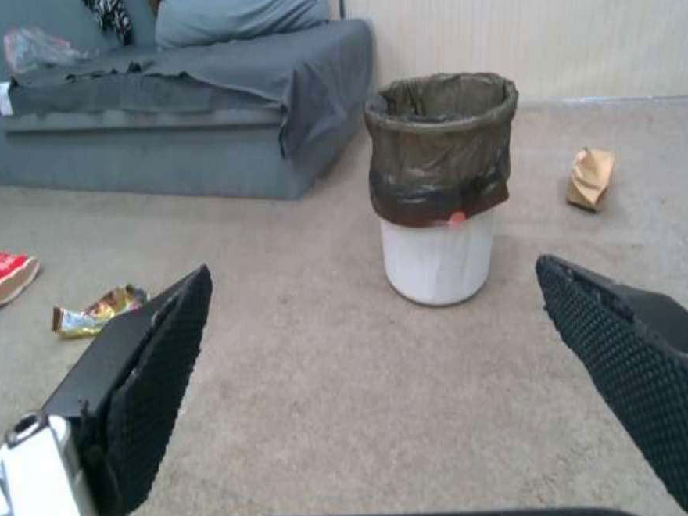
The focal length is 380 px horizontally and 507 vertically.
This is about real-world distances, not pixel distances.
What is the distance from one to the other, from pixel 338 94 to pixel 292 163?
246 millimetres

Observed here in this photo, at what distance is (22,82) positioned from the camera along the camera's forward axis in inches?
51.85

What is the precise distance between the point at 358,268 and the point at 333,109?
0.44 metres

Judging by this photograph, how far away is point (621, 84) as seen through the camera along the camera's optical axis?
4.635ft

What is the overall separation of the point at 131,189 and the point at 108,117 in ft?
0.66

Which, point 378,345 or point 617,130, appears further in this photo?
point 617,130

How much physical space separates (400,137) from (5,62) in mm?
1648

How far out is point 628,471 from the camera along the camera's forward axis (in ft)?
1.44

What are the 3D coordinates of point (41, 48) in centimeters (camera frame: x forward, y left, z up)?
(137.7, 110.4, 57.6)

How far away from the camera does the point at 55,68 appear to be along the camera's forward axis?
136.4 centimetres

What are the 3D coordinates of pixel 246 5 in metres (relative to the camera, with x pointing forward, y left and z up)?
(1.423, 0.363, 0.706)

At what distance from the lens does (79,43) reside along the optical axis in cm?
164.9

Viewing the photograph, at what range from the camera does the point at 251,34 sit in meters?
1.44

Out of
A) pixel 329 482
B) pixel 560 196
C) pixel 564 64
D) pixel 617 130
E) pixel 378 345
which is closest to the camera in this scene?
pixel 329 482

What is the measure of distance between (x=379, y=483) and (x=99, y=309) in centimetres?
60.4

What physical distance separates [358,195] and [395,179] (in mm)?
458

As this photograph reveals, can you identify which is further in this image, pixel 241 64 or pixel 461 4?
pixel 461 4

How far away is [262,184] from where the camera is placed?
1.14 metres

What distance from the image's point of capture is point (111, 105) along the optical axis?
1.18 m

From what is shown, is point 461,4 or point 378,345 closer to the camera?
point 378,345

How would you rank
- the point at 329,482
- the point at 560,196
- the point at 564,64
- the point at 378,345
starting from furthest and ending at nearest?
1. the point at 564,64
2. the point at 560,196
3. the point at 378,345
4. the point at 329,482

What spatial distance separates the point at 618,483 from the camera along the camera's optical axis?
433mm

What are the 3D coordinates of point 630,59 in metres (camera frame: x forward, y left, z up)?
(1.373, -1.029, 0.534)
